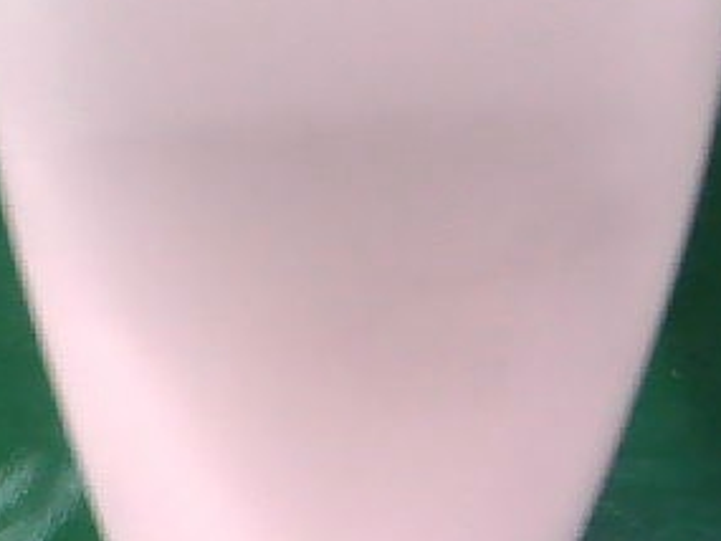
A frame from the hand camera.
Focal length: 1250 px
### Find which of the point at (304, 261) and the point at (676, 190) lies farther from the camera.
The point at (676, 190)

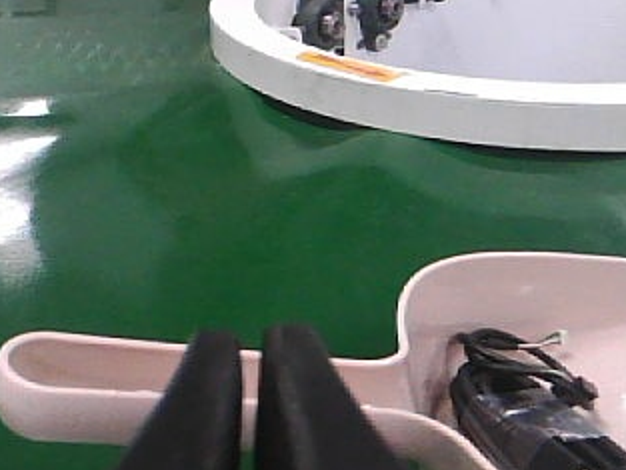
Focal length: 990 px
### Find which of the point at (263, 325) and the point at (549, 187) lies farther from the camera.
The point at (549, 187)

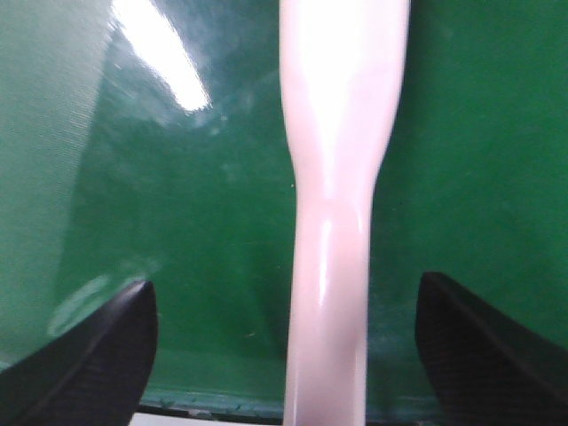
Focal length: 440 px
### Find which of the point at (524, 367) and the point at (482, 159) lies farther from the camera.
The point at (482, 159)

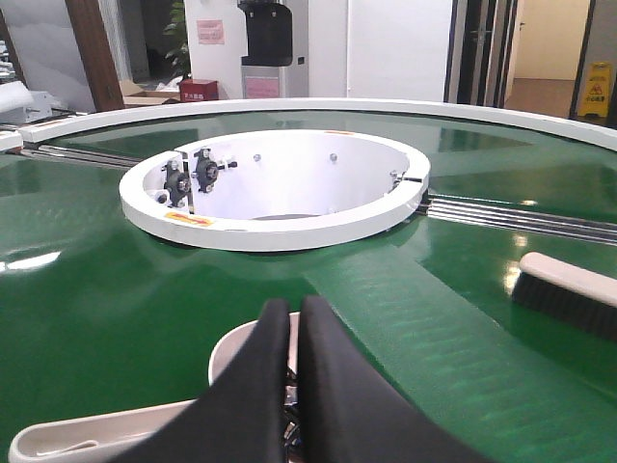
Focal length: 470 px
### Find which of the point at (374, 173) and the point at (343, 263) lies farther from the camera.
The point at (374, 173)

